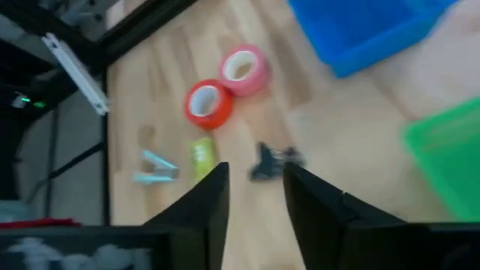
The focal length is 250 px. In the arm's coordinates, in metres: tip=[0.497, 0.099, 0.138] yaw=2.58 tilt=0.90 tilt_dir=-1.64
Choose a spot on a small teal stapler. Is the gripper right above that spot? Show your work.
Small teal stapler: pixel (156, 166)
Spot straight below the gripper: (330, 207)
Error right in the image ~ -0.206 m
Error up in the image ~ 0.059 m
Image right, in the arm's axes = (cos(yaw), sin(yaw)) = (cos(2.58), sin(2.58)) = (-0.846, 0.533)
Image up, in the arm's axes = (-sin(yaw), cos(yaw)) = (-0.533, -0.846)
Move = error right * image right + error up * image up = -0.206 * (-0.846, 0.533) + 0.059 * (-0.533, -0.846) = (0.143, -0.160) m
Goal = tip + move = (0.497, 0.099) + (0.143, -0.160) = (0.640, -0.061) m
Distance to move = sqrt(0.143**2 + (-0.160)**2) = 0.215 m
Lined up (within 0.02 m)? 0.215 >= 0.02, so no
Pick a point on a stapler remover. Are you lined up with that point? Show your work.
Stapler remover: pixel (274, 161)
Spot straight below the gripper: (330, 207)
Error right in the image ~ -0.046 m
Error up in the image ~ 0.048 m
Image right, in the arm's axes = (cos(yaw), sin(yaw)) = (cos(2.58), sin(2.58)) = (-0.846, 0.533)
Image up, in the arm's axes = (-sin(yaw), cos(yaw)) = (-0.533, -0.846)
Move = error right * image right + error up * image up = -0.046 * (-0.846, 0.533) + 0.048 * (-0.533, -0.846) = (0.013, -0.065) m
Goal = tip + move = (0.497, 0.099) + (0.013, -0.065) = (0.510, 0.034) m
Distance to move = sqrt(0.013**2 + (-0.065)**2) = 0.066 m
Lined up (within 0.02 m)? 0.066 >= 0.02, so no
